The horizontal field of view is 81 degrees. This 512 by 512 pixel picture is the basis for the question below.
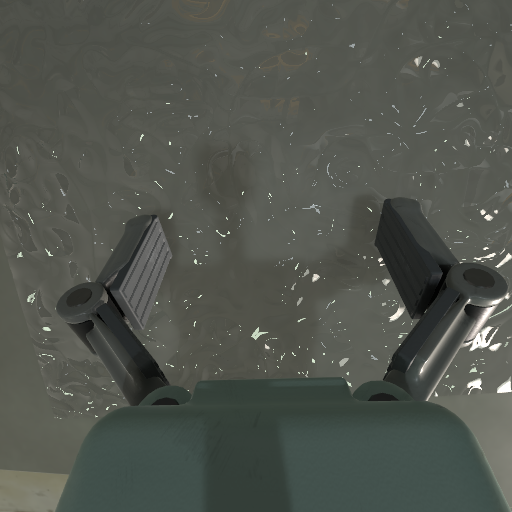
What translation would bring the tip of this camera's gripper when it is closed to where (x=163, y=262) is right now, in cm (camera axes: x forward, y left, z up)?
(-0.1, 4.8, -1.6)

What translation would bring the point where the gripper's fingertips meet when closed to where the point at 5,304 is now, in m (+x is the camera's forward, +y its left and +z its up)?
(0.046, 0.159, -0.042)

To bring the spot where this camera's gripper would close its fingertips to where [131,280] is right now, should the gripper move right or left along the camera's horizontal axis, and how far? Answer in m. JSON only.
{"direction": "left", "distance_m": 0.050}

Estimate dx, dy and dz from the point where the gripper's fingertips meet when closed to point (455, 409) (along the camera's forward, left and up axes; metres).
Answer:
(0.044, -0.114, -0.105)

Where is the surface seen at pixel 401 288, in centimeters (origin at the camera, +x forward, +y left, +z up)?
(11.2, -5.5, -1.2)

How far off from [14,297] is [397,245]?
0.213 metres

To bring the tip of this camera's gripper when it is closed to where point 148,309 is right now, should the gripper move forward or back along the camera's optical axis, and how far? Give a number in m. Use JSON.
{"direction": "back", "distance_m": 0.018}

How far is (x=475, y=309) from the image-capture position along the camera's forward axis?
0.085m

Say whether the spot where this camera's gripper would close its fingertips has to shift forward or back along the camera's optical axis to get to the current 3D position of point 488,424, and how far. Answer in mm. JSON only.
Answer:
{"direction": "forward", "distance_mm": 45}

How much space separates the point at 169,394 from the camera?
7.0 centimetres

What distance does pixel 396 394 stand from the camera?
6.5cm

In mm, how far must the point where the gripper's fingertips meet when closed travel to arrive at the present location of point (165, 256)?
50

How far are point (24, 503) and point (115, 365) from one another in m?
1.913

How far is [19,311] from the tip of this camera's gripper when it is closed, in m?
0.165

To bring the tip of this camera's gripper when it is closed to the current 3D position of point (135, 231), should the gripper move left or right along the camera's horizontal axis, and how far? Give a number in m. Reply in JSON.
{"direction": "left", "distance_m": 0.055}

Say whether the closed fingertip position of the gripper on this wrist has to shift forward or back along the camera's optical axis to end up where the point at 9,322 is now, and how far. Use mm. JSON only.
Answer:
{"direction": "forward", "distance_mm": 49}

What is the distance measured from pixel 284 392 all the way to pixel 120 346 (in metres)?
0.048

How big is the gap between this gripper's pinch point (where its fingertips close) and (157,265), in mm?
52

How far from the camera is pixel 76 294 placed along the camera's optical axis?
0.316 feet

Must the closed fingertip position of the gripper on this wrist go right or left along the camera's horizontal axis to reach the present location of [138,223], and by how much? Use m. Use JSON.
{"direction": "left", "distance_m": 0.055}
